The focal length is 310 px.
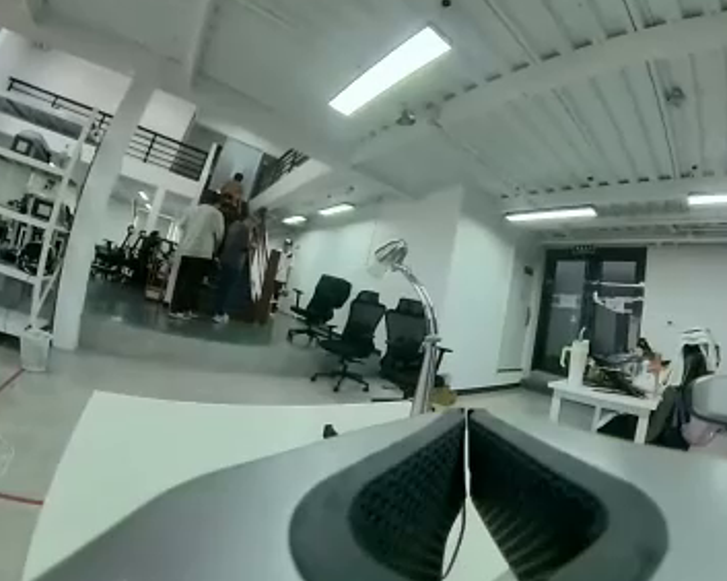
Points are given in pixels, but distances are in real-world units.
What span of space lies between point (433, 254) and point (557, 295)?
2470 millimetres

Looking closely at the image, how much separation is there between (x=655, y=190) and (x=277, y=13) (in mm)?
4009

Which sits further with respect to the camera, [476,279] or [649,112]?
[476,279]

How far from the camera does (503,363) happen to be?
14.424 feet

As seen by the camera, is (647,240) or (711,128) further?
(647,240)

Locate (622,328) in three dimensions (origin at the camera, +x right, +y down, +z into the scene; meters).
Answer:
(2.262, 0.400, 2.129)

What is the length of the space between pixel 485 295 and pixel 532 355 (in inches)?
67.39

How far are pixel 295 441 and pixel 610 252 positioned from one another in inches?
208.47

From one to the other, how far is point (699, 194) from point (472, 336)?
3.20 m

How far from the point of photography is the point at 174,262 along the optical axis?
4739mm

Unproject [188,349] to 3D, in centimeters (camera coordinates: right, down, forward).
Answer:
(-190.4, 63.6, 337.4)

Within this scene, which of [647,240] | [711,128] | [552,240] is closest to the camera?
[711,128]

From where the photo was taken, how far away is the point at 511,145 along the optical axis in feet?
8.93

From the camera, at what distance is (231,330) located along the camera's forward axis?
4.37 m

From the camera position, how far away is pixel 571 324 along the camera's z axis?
4.31 metres

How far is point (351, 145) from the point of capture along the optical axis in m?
3.73

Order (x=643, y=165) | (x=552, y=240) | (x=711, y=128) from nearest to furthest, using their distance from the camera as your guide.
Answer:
(x=711, y=128)
(x=643, y=165)
(x=552, y=240)

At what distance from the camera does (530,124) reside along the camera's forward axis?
231.1cm

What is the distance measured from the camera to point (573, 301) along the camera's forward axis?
433.0 cm

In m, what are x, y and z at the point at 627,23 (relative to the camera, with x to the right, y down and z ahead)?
(1.427, -1.607, 0.995)

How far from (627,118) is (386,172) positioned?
3.06m

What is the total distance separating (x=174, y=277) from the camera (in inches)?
185.12

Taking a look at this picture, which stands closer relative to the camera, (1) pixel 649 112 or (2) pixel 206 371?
(1) pixel 649 112
